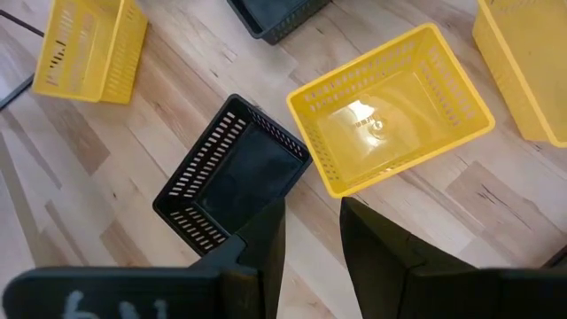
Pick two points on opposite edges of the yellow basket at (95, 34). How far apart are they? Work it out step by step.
Real size ≈ 13.9 cm
Edge pixels: (44, 37), (138, 58)
Size in the image = √((138 - 44)² + (58 - 37)²) = 96 px
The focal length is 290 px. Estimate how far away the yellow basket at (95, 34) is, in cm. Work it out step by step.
Distance = focal length × real size / size in the image = 290 × 13.9 / 96 = 42.0 cm
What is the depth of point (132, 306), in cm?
3.5
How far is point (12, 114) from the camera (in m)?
0.455
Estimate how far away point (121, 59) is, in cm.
37.3
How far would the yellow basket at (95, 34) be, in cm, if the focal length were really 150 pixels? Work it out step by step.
Distance = focal length × real size / size in the image = 150 × 13.9 / 96 = 21.7 cm
